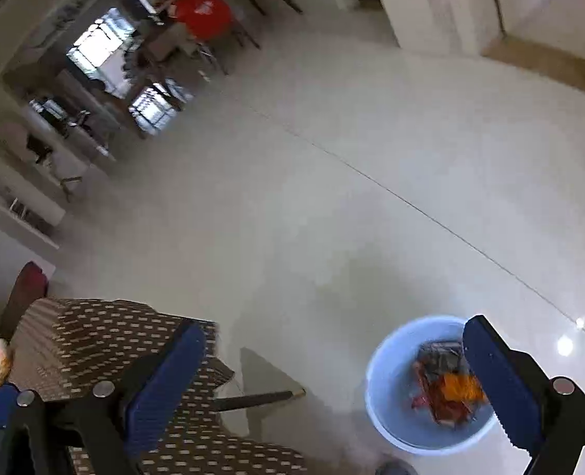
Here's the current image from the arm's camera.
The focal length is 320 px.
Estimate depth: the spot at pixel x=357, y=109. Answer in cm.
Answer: Around 142 cm
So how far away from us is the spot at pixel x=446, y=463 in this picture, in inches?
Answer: Around 23 in
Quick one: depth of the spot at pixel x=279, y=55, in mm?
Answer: Around 2331 mm
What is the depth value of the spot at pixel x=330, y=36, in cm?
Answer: Around 208 cm
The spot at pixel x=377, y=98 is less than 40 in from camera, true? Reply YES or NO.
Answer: NO
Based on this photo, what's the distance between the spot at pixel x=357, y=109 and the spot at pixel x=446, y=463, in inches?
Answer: Around 57 in
